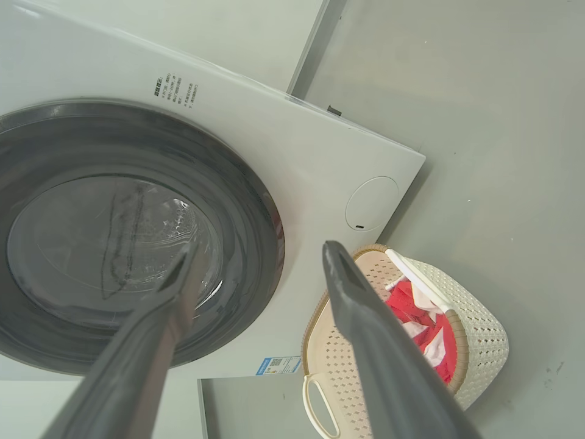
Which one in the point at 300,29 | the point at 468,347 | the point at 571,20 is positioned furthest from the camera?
the point at 300,29

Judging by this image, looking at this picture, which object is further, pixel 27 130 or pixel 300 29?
pixel 300 29

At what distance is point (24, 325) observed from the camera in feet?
1.375

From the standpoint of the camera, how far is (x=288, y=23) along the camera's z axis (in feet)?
3.170

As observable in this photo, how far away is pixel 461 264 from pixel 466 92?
29.7 centimetres

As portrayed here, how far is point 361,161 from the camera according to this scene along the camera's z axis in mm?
504

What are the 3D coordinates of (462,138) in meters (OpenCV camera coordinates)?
(0.285, -0.136, 0.528)

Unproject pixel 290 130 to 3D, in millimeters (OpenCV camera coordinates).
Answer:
(-3, -127, 444)

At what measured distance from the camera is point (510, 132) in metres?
0.457

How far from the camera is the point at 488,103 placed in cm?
49.9

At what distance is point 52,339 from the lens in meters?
0.446

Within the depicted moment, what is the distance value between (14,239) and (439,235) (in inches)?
25.51

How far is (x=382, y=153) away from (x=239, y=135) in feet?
0.786

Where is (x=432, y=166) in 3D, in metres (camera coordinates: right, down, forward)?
(0.256, -0.097, 0.573)

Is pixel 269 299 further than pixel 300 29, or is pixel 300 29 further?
pixel 300 29

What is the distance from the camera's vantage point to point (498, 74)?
49.4cm

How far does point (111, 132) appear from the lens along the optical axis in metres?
0.352

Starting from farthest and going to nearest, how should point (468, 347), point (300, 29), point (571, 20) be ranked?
point (300, 29), point (571, 20), point (468, 347)

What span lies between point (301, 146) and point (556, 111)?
338mm

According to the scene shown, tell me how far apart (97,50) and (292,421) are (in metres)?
0.923

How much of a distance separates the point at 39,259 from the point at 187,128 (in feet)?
0.999

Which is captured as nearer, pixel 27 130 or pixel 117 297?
pixel 27 130

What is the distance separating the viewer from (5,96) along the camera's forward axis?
0.314 m
